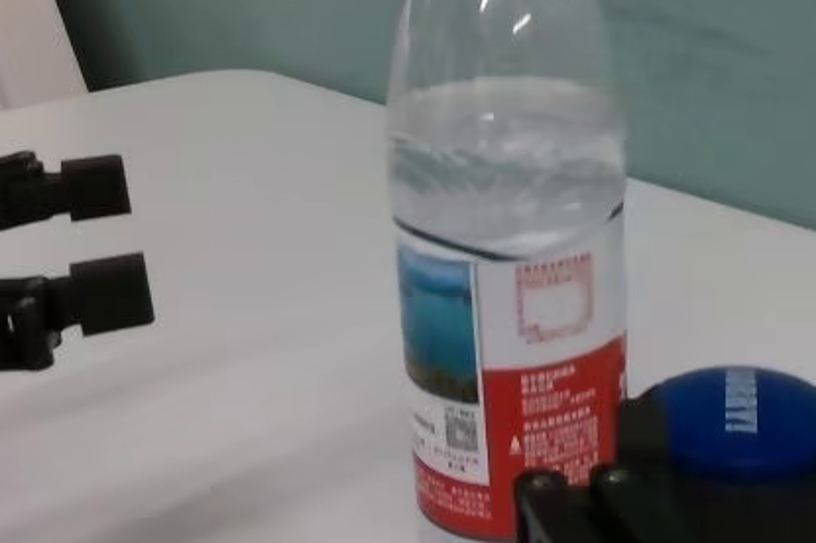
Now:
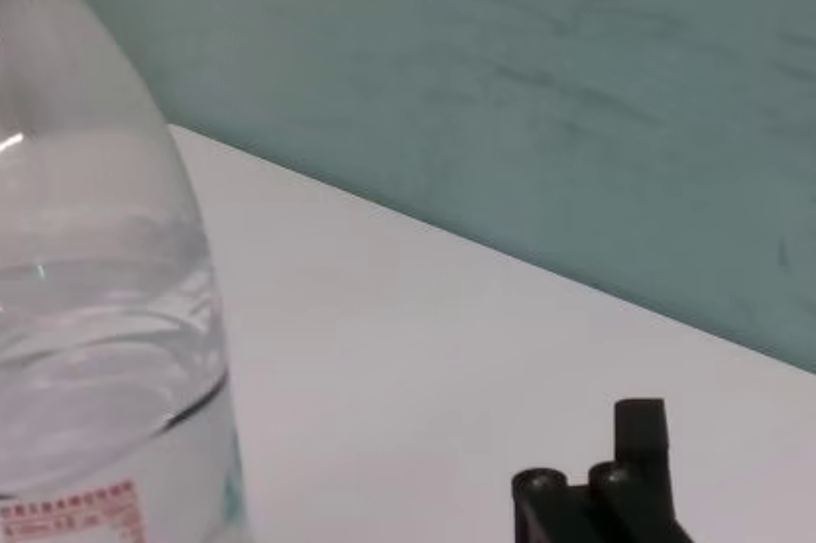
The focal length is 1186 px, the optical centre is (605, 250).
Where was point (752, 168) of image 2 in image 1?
out of view
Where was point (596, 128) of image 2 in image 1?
[708, 60]
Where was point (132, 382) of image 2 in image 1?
[592, 185]
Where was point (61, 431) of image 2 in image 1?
[554, 215]
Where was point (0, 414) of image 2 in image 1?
[521, 202]
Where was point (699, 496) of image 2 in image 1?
out of view
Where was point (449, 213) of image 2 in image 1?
hidden
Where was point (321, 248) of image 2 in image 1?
hidden
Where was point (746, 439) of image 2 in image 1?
out of view
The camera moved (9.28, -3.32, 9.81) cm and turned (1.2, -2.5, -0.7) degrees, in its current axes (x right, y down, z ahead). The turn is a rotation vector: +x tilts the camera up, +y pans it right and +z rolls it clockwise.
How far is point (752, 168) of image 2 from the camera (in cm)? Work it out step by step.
Same point in image 1: out of view, so can't triangulate
Estimated depth ≈ 50.3 cm
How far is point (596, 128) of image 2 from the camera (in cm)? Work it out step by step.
Same point in image 1: (708, 60)
Lens distortion: small
Corrected for the turn = (708, 60) rotated by (-1.2, 2.5, 0.7) degrees = (762, 86)
Shift in x = 762 − 596 = 166 px
Pixels from centre = 762 − 605 = 157 px
Depth = (focal length × move right − pixels from centre × move ahead) ÷ shift = (1186 × 9.28 − 157 × 9.81) ÷ 166 = (11006.08 − 1540.17) ÷ 166 = 9465.91 ÷ 166 = 57.0 cm
